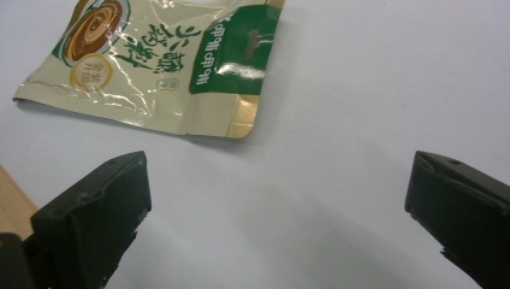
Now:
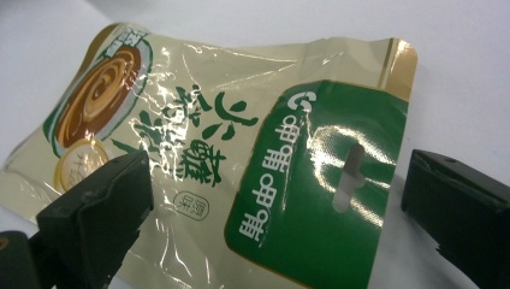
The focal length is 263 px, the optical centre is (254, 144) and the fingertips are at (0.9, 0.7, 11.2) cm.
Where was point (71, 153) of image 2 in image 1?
[80, 63]
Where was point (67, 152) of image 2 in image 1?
[77, 63]
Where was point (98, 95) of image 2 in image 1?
[94, 28]
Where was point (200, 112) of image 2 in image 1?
[166, 39]
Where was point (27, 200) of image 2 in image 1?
[50, 96]
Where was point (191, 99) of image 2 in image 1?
[160, 32]
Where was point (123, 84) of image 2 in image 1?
[112, 22]
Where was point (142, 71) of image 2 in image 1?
[124, 14]
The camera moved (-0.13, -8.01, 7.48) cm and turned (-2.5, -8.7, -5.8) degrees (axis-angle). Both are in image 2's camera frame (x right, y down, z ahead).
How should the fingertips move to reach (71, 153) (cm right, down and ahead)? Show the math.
In image 1: (80, 63)
Lens distortion: small
Corrected for the turn = (80, 63) rotated by (2.5, 8.7, 5.8) degrees = (139, 43)
Shift in y = 43 - 153 = -110 px
Pixels from centre = 43 - 144 = -101 px
Depth = (focal length * move down - pixels from centre * move ahead) / shift = (263 * (-8.01) - (-101) * 7.48) / (-110) = (-2106.63 - (-755.48)) / (-110) = -1351.15 / (-110) = 12.3 cm
Right of the camera = (x - centre x) * depth / focal length = (71 - 254) * 12.3 / 263 = -8.6 cm
Down from the camera = (y - centre y) * depth / focal length = (153 - 144) * 12.3 / 263 = 0.4 cm
Offset = (right, down, depth) - fingertips = (-8.6, 0.4, 12.3) - (0.9, 0.7, 11.2) = (-9.5, -0.3, 1.1) cm
Between the fingers? no
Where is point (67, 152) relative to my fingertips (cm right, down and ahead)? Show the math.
In image 1: (77, 63)
Lens distortion: small
Corrected for the turn = (77, 63) rotated by (2.5, 8.7, 5.8) degrees = (137, 43)
Shift in y = 43 - 152 = -109 px
Pixels from centre = 43 - 144 = -101 px
Depth = (focal length * move down - pixels from centre * move ahead) / shift = (263 * (-8.01) - (-101) * 7.48) / (-109) = (-2106.63 - (-755.48)) / (-109) = -1351.15 / (-109) = 12.4 cm
Right of the camera = (x - centre x) * depth / focal length = (67 - 254) * 12.4 / 263 = -8.8 cm
Down from the camera = (y - centre y) * depth / focal length = (152 - 144) * 12.4 / 263 = 0.4 cm
Offset = (right, down, depth) - fingertips = (-8.8, 0.4, 12.4) - (0.9, 0.7, 11.2) = (-9.7, -0.3, 1.2) cm
Between the fingers? no
